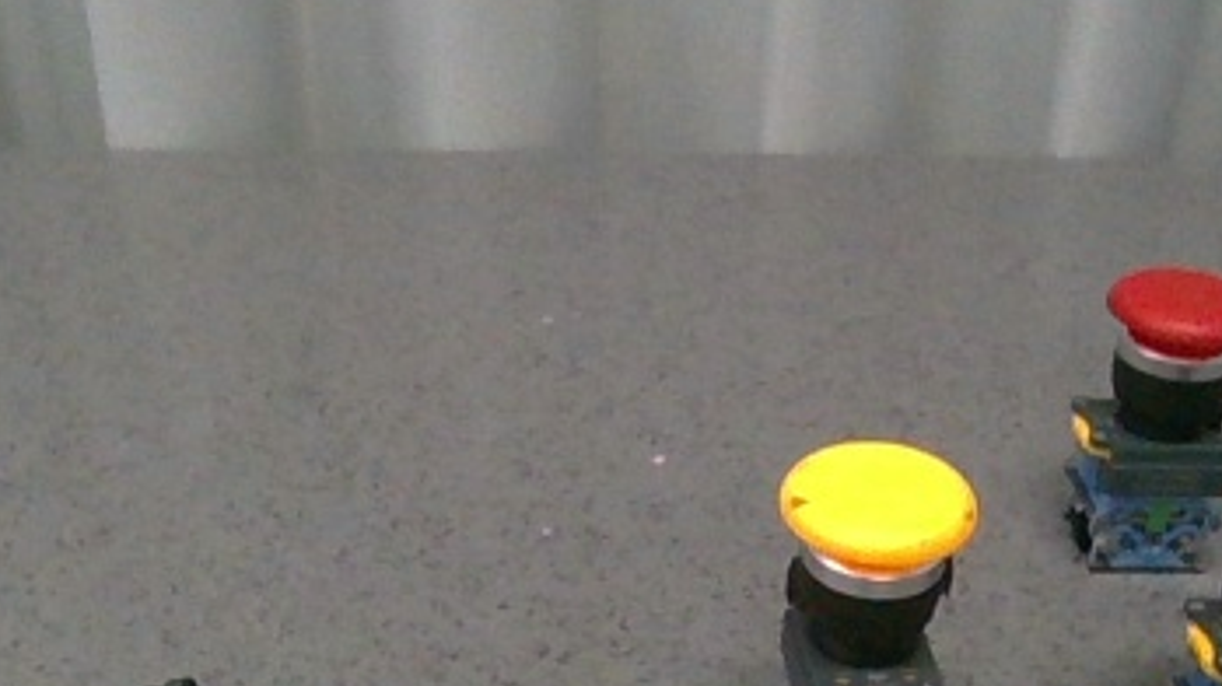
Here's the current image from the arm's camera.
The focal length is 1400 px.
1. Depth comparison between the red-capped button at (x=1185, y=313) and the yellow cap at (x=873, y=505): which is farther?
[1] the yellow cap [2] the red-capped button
[2]
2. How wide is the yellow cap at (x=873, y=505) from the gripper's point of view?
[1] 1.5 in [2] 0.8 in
[1]
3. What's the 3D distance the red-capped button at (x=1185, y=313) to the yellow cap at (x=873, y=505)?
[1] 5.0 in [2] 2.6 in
[1]
